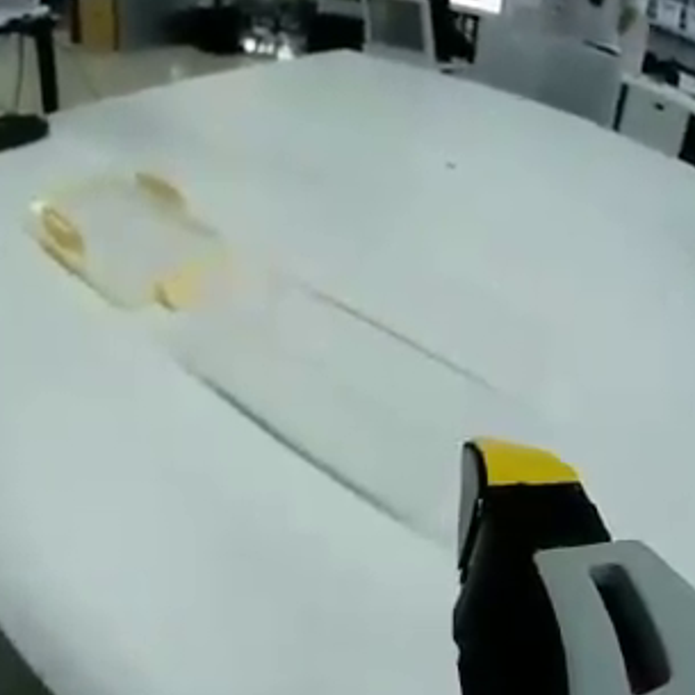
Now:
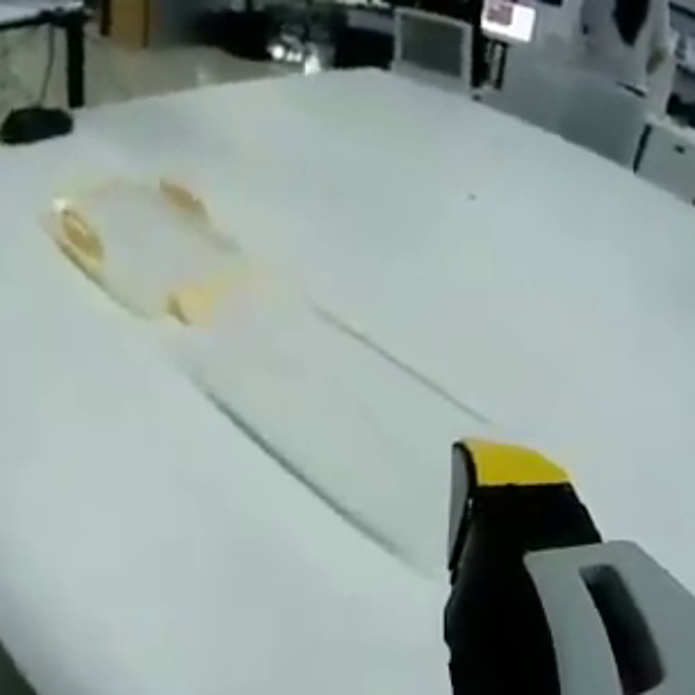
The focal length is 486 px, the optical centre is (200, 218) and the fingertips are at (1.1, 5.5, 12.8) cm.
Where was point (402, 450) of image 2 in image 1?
[402, 420]
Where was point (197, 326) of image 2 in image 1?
[183, 313]
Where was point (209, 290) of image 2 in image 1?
[191, 276]
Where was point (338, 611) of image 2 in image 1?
[349, 587]
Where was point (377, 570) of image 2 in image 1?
[384, 541]
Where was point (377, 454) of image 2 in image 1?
[377, 426]
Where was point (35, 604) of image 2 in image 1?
[40, 603]
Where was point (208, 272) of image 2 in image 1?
[188, 259]
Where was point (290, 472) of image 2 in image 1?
[291, 450]
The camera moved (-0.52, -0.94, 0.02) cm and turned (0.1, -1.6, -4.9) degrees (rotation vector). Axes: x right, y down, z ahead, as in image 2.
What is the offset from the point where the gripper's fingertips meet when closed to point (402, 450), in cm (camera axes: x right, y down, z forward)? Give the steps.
Same point in image 1: (402, 420)
Lens distortion: too large to triangulate
Depth by eye ~ 22.7 cm
Right of the camera ~ 11.0 cm
Down from the camera ~ 12.7 cm
Offset = (right, down, depth) - fingertips = (11.0, 12.7, 22.7) - (1.1, 5.5, 12.8) = (9.9, 7.2, 9.9) cm
Between the fingers? no
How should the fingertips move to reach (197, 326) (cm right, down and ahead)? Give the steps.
Same point in image 1: (183, 313)
Lens distortion: too large to triangulate
Depth by eye ~ 31.0 cm
Right of the camera = (x - centre x) * depth / focal length = (197 - 200) * 31.0 / 486 = -0.2 cm
Down from the camera = (y - centre y) * depth / focal length = (326 - 218) * 31.0 / 486 = 6.9 cm
Offset = (right, down, depth) - fingertips = (-0.2, 6.9, 31.0) - (1.1, 5.5, 12.8) = (-1.3, 1.4, 18.2) cm
Between the fingers? no
